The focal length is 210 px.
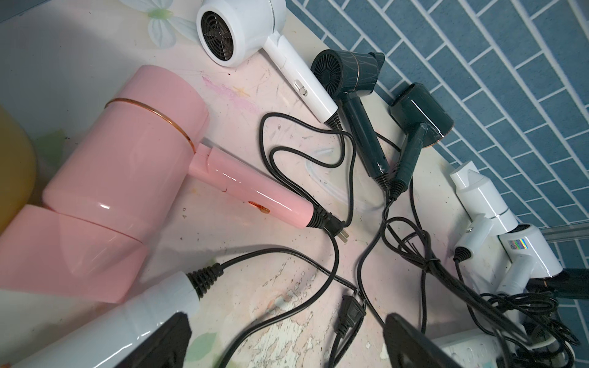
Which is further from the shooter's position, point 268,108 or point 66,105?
point 268,108

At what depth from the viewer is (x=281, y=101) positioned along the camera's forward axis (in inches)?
11.92

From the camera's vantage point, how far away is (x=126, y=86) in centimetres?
15.6

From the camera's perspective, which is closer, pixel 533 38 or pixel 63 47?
pixel 63 47

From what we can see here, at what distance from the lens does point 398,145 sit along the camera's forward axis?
0.428 metres

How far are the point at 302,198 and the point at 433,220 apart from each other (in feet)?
1.074

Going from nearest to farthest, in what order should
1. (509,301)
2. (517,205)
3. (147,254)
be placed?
(147,254) → (509,301) → (517,205)

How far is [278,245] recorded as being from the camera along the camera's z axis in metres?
0.231

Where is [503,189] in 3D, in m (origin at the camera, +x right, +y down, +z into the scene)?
(0.594, -0.020, 0.567)

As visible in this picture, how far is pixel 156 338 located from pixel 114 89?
0.224 m

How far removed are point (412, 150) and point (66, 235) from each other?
45.4 centimetres

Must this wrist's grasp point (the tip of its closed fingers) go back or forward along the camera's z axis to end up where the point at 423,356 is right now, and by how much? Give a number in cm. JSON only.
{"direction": "back", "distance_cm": 2.4}

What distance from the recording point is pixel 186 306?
5.86 inches

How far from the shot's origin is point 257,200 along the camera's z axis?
0.662 feet

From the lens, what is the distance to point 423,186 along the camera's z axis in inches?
16.78

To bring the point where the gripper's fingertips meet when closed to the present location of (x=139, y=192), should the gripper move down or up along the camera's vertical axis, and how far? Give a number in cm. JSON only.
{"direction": "up", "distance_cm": 5.3}

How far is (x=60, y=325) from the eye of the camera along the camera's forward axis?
0.136 metres

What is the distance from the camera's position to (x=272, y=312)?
0.205m

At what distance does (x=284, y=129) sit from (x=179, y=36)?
0.539ft

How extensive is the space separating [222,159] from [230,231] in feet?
0.225

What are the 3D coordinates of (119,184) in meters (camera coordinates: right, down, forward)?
(-0.108, -0.008, 0.132)

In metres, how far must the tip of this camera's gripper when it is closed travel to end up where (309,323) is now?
0.148

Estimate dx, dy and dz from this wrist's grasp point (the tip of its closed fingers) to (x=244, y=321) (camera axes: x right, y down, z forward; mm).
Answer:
(-40, 57, 95)

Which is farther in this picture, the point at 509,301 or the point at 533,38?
the point at 509,301

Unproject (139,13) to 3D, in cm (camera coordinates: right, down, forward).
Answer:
(-16.9, -19.7, 23.7)

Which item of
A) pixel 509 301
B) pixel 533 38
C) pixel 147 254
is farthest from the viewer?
pixel 509 301

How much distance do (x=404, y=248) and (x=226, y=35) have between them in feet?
1.215
